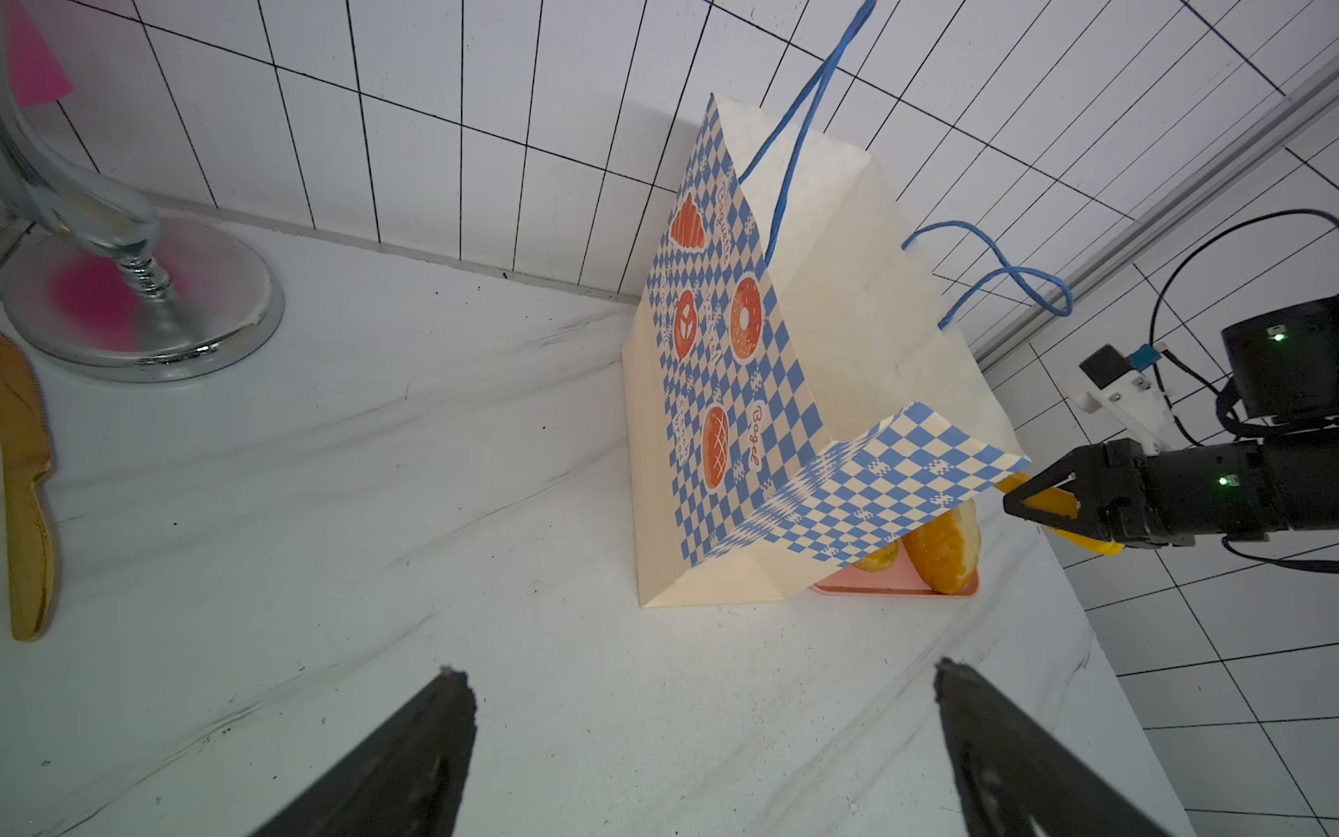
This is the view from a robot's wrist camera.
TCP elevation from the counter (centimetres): 31.1
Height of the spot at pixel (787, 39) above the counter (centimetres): 29.0
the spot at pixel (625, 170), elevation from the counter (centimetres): 13.8
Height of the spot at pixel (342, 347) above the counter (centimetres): 0.0
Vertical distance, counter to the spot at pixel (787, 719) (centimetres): 0.0
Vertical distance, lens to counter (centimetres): 40.9
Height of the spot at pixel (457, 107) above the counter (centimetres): 14.2
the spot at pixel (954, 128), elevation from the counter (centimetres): 28.7
